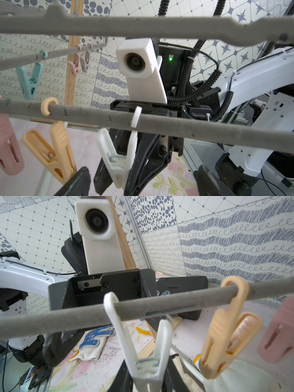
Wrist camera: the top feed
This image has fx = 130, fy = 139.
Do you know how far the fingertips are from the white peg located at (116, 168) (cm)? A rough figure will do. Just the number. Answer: 3
